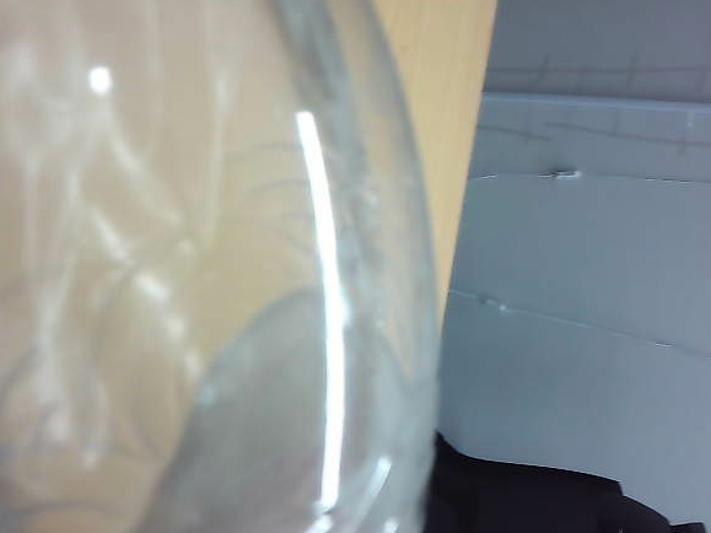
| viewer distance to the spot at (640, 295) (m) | 1.54 |
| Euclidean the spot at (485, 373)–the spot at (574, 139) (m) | 0.73 |
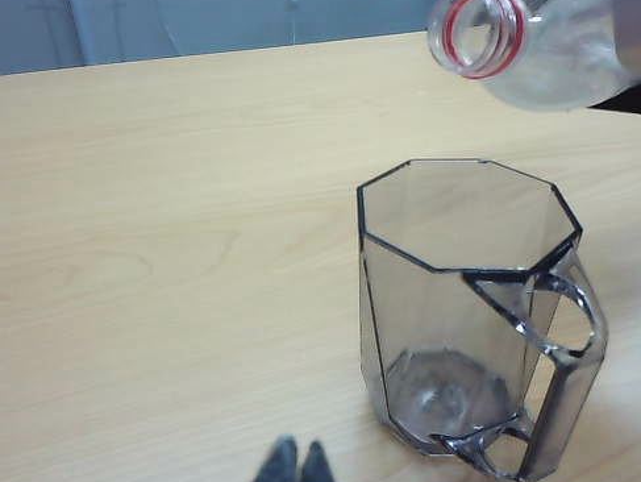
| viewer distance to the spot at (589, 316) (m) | 0.18 |
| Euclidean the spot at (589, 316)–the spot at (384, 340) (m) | 0.07 |
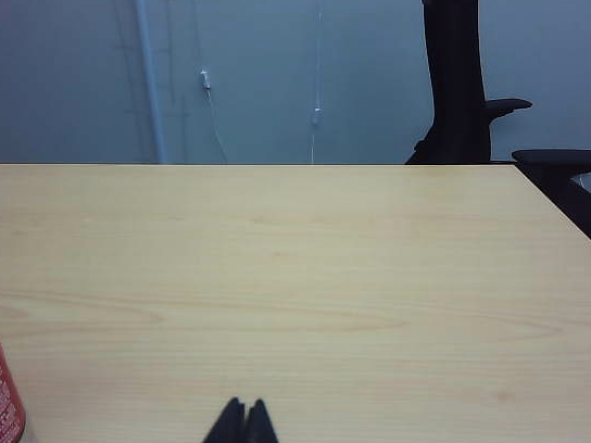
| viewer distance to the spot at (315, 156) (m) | 1.90 |
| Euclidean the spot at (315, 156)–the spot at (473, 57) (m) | 0.81 |
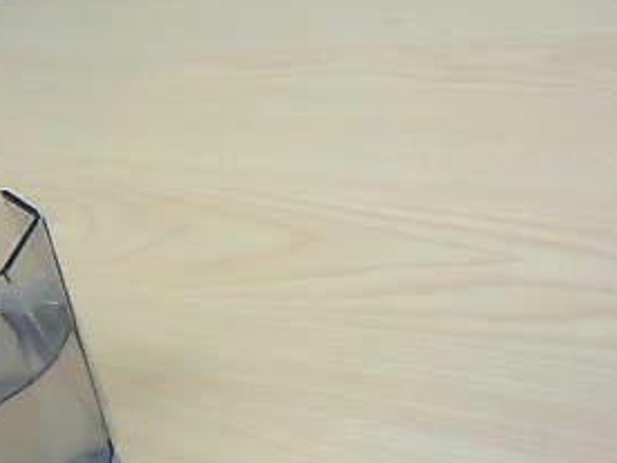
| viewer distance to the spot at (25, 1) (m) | 0.99 |
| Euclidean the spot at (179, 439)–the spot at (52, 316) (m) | 0.09 |
